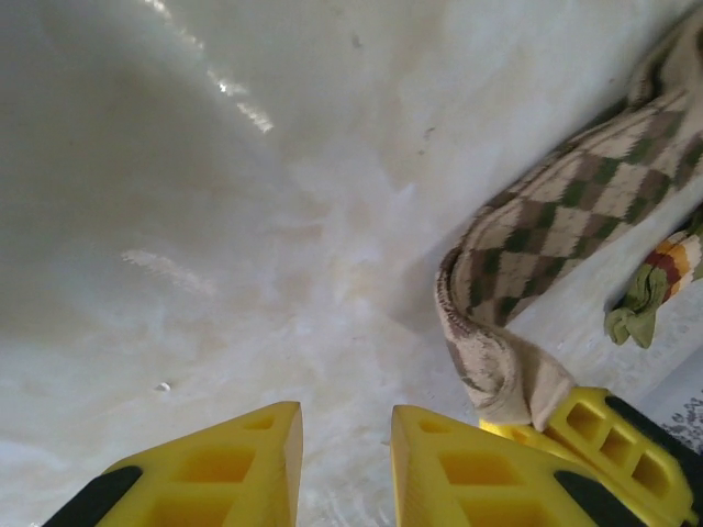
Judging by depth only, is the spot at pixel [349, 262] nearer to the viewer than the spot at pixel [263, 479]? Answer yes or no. no
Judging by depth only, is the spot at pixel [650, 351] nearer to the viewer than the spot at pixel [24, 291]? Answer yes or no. no
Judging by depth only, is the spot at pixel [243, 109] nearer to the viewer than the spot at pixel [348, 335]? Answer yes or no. yes
